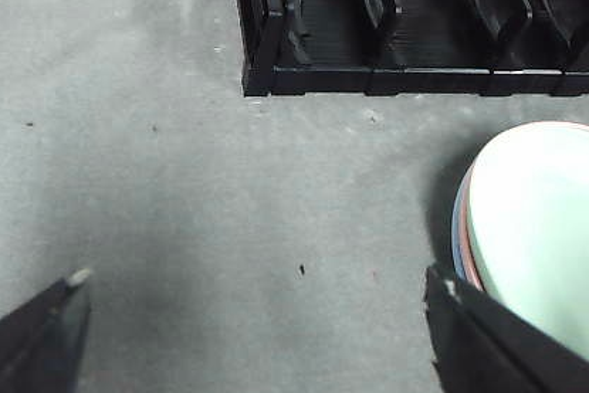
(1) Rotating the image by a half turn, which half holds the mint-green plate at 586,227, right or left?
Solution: left
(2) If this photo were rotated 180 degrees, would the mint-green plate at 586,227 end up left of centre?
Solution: yes
